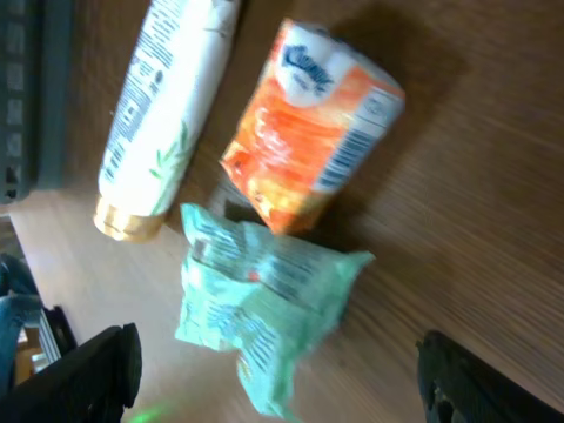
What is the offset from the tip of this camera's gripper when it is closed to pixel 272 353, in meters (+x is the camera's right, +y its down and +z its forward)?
(-0.001, 0.019, 0.048)

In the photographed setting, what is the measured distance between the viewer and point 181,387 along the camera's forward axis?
283 mm

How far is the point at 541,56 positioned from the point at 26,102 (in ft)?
1.486

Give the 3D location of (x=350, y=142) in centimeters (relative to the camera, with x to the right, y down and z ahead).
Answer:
(2.5, -2.6, 14.2)

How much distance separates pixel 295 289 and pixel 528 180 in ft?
0.279

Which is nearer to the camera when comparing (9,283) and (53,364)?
(53,364)

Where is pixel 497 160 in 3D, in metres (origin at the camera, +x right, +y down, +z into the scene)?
(0.070, -0.017, 0.125)

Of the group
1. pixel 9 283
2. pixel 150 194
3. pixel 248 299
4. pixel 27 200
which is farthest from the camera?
pixel 9 283

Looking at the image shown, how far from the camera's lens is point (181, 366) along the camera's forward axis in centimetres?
28.1

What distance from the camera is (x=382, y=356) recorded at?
0.524 feet

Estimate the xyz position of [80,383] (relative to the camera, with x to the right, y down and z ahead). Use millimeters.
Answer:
(-38, 33, 71)

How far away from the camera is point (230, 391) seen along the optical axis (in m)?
0.238

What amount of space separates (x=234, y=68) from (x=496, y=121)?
5.60 inches

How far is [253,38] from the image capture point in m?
0.202

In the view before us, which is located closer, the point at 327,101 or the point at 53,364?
the point at 53,364

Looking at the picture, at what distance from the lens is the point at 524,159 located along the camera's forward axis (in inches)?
4.72

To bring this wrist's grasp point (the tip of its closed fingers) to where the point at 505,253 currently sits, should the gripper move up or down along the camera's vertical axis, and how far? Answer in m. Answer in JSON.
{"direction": "up", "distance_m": 0.021}

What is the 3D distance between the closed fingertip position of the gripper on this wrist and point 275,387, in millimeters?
57

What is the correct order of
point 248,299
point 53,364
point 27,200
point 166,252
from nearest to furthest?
1. point 53,364
2. point 248,299
3. point 166,252
4. point 27,200

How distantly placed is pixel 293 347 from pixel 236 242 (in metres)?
0.063

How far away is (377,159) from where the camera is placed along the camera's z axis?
15.5 centimetres

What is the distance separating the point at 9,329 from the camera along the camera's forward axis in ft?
4.633

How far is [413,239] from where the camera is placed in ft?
0.483

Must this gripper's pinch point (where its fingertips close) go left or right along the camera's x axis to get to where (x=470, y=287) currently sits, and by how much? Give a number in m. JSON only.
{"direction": "right", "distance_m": 0.068}

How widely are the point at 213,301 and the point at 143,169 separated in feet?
0.306

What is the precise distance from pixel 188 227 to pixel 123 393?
13.7cm

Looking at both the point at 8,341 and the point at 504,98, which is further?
the point at 8,341
